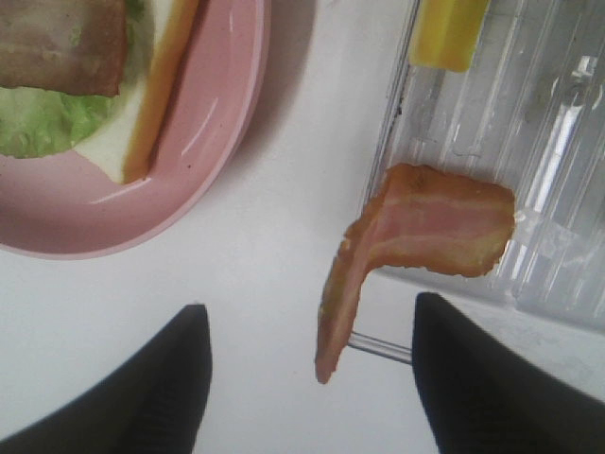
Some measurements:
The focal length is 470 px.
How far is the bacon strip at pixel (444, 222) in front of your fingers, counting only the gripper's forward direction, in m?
0.073
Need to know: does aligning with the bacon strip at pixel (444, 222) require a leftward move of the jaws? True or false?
False
